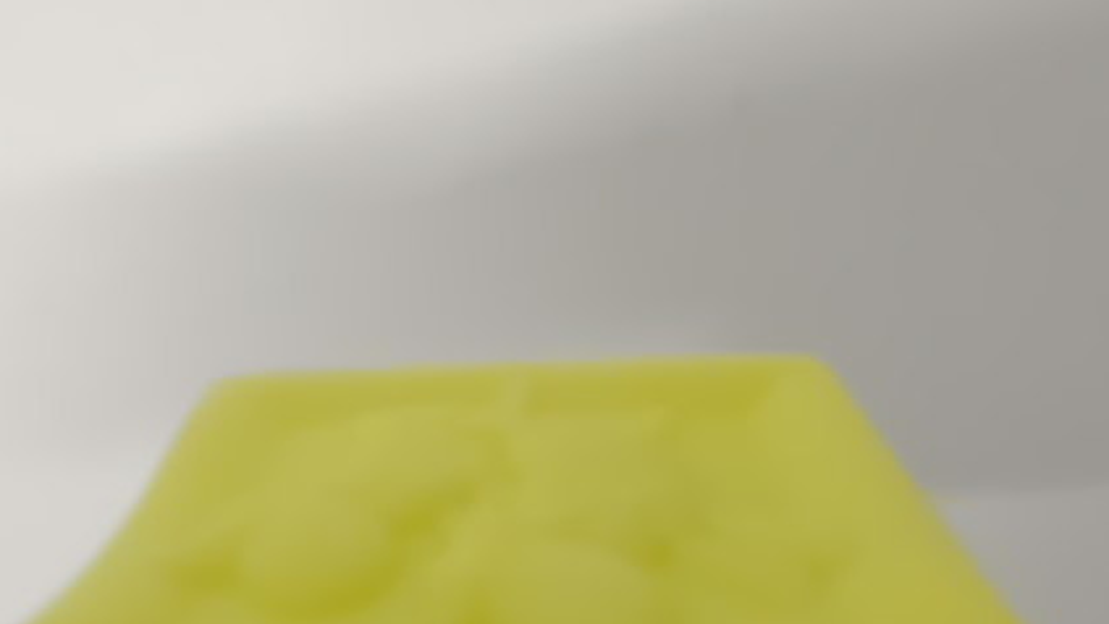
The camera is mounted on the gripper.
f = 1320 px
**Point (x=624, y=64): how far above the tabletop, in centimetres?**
0.0 centimeters

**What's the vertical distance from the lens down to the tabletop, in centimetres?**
17.7 centimeters

